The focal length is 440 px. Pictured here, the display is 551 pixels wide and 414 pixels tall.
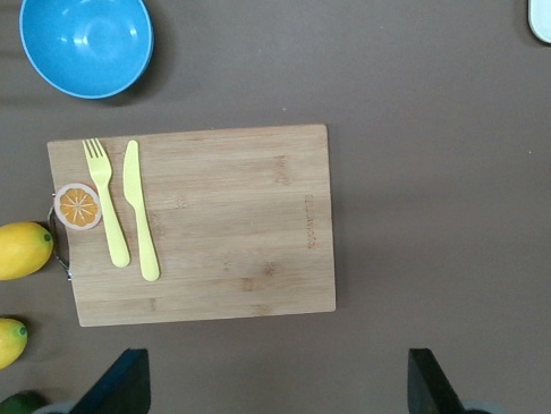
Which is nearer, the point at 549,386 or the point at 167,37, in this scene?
the point at 167,37

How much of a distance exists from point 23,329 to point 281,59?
0.467 meters

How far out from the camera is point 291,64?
20.11 inches

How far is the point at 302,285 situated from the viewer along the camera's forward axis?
1.838 feet

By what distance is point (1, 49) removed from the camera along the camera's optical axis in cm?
52.5

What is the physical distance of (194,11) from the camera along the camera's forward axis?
0.503 meters

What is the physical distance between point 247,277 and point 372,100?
267mm

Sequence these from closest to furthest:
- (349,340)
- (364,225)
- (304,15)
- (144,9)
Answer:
1. (144,9)
2. (304,15)
3. (364,225)
4. (349,340)

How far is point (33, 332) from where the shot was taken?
60.7 centimetres

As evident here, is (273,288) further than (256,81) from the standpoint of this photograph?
Yes

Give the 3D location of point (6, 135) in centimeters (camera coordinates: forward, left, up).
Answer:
(54.8, 32.4, 8.7)

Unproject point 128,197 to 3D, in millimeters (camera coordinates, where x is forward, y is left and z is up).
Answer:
(540, 175, 11)

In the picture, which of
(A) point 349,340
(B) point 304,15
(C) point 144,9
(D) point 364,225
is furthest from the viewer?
(A) point 349,340

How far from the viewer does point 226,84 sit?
52.0 centimetres

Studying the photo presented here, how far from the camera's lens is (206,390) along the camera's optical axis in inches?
24.21

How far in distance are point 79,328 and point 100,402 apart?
53.5cm

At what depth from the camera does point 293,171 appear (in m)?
0.526

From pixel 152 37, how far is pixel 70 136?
169 millimetres

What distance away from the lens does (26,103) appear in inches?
21.16

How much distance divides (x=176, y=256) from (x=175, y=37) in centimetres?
26.2

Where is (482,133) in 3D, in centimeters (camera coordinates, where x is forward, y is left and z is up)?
(51.7, -25.4, 9.0)

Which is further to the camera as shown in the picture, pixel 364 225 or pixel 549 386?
pixel 549 386

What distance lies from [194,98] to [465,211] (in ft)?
1.190
